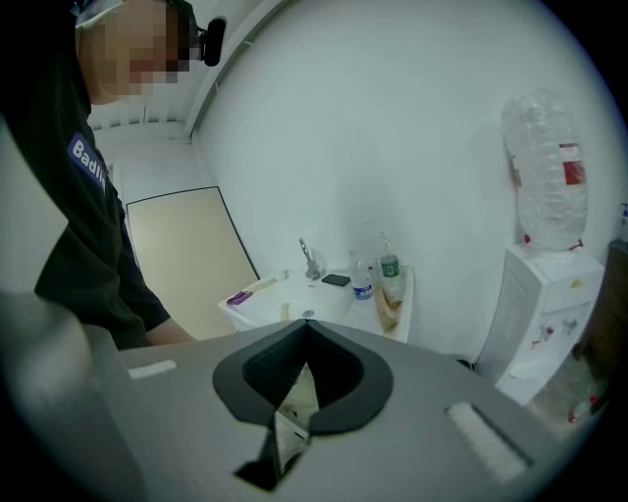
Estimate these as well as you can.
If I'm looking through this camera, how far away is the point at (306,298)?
73.4 cm
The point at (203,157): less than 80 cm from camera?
No
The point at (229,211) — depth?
134.1 cm
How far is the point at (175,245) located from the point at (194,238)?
17.5 cm
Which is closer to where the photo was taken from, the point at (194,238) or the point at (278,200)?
The point at (278,200)
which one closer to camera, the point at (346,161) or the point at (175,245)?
The point at (346,161)
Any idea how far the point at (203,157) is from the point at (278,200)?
143.5 cm
